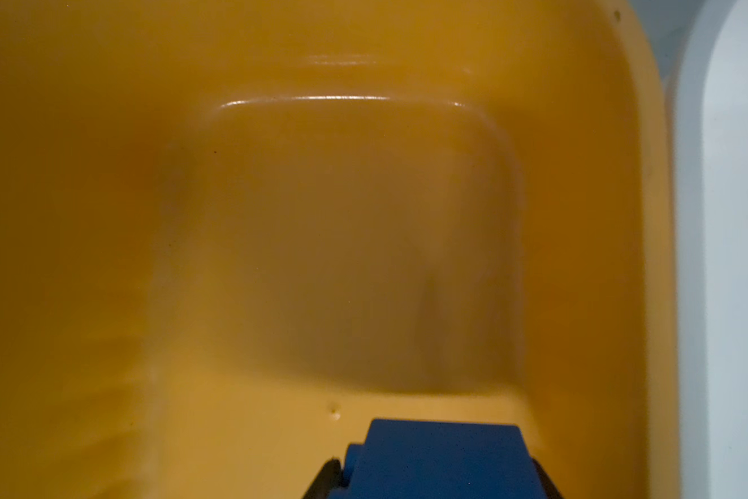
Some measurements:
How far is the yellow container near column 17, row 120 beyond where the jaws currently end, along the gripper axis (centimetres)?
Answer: Around 4.4 centimetres
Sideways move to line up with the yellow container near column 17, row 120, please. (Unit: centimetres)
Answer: 10.7 centimetres to the left
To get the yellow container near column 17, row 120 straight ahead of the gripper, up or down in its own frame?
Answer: Up
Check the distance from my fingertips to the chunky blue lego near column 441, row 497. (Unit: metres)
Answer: Around 0.027 metres
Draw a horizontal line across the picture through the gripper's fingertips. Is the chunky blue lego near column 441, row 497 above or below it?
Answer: Below
